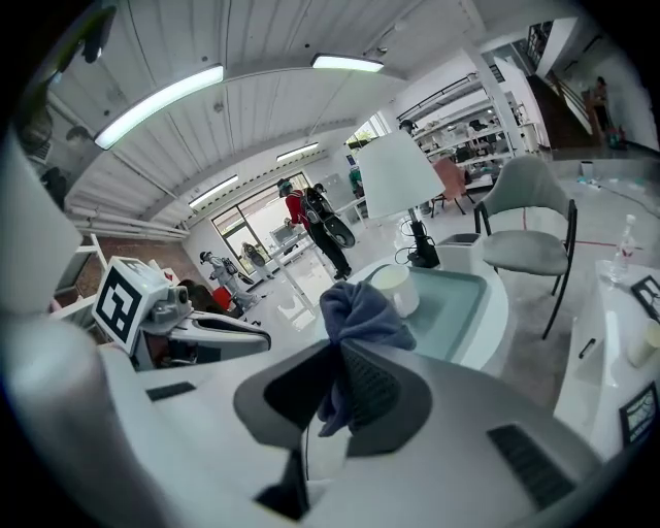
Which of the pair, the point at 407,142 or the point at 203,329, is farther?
the point at 407,142

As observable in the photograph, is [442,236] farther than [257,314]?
No

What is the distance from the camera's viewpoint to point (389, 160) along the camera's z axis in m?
0.291

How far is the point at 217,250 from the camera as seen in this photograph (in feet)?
12.240

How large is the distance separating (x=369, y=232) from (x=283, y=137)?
9.268 ft

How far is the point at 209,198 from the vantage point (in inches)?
128.20

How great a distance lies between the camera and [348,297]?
0.127 metres

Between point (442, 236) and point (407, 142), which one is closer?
point (407, 142)

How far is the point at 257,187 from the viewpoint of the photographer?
13.098 feet

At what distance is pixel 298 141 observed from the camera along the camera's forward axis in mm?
3067

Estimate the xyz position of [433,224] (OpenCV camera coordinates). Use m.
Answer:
(1.499, -0.572, 2.076)

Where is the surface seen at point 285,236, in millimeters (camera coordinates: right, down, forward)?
(-689, -365, 2143)

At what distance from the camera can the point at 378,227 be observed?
3.220m

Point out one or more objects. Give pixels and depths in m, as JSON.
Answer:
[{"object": "mug", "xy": [398, 289], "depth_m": 0.276}]

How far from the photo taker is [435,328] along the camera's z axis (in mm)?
249

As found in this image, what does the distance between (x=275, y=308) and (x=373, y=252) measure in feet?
5.922

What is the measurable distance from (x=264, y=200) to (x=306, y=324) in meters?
3.853

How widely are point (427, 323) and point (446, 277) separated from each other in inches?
5.73
